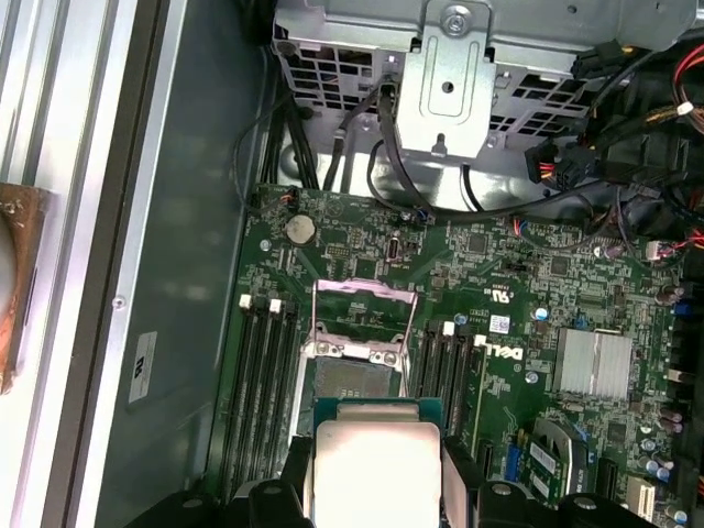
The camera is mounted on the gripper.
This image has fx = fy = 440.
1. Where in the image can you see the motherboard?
494,265
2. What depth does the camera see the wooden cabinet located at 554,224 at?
not in frame
